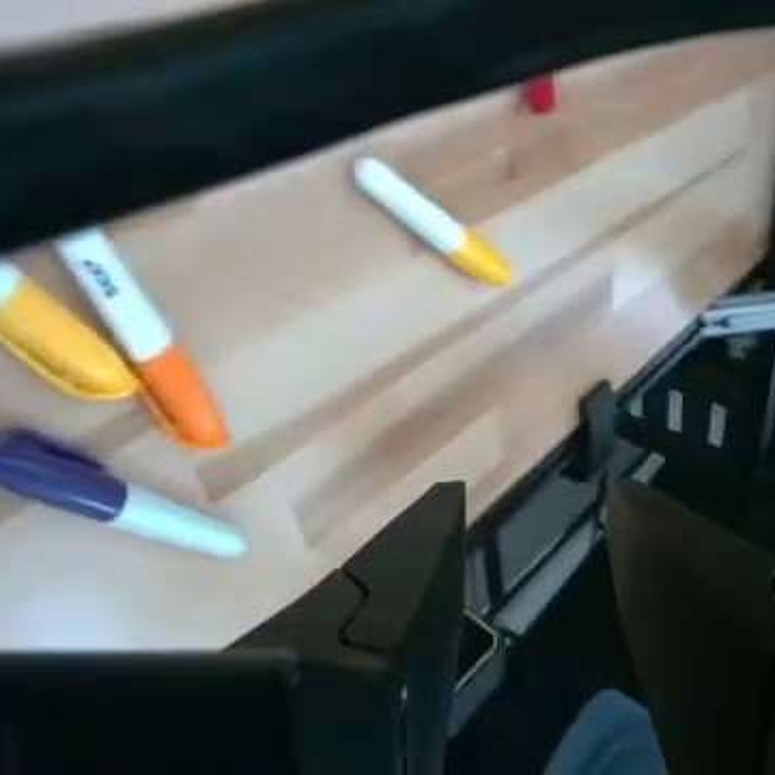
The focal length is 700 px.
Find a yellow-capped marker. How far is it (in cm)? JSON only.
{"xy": [37, 330], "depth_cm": 15.6}
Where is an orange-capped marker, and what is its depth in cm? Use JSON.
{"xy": [177, 388], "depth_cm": 18.7}
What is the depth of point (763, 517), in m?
0.678
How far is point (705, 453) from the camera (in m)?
0.679
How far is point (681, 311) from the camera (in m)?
0.455
